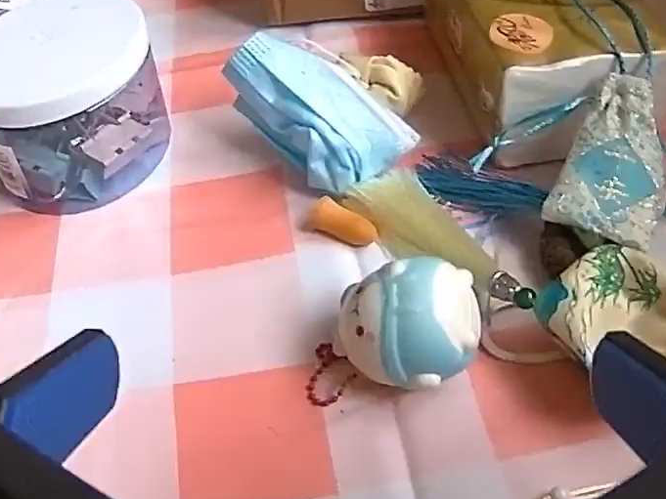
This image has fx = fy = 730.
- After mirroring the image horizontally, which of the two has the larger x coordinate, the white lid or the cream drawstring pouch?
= the white lid
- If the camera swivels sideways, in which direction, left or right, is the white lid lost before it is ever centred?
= right
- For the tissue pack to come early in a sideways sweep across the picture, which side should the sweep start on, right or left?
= right
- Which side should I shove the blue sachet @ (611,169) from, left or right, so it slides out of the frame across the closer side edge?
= left
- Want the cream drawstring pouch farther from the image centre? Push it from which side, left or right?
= left
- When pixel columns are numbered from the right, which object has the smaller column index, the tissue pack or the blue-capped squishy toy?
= the tissue pack
